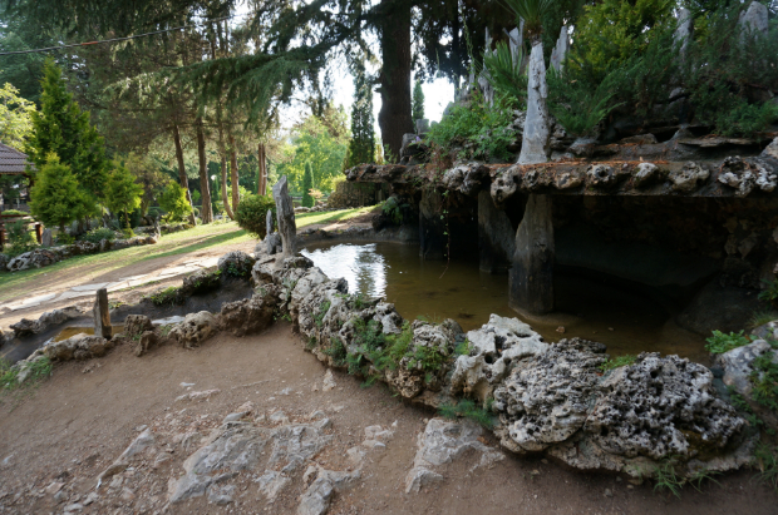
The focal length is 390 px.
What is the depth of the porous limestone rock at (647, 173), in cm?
374.0
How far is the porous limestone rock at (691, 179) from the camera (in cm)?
357.9
